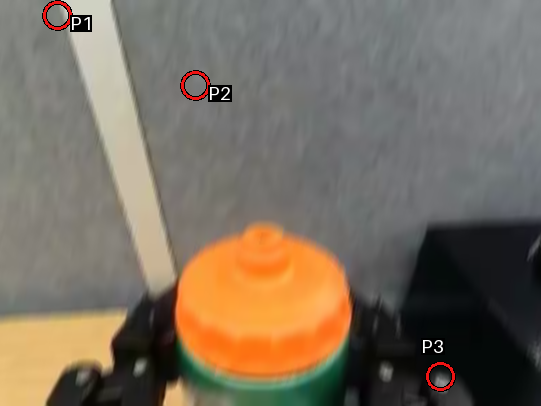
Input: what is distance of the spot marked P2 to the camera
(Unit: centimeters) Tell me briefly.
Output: 32.7 centimetres from the camera.
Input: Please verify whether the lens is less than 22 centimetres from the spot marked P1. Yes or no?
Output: No
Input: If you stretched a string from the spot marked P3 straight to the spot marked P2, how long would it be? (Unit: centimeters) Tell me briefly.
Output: Around 30.4 centimetres.
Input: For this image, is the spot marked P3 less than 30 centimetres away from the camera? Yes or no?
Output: Yes
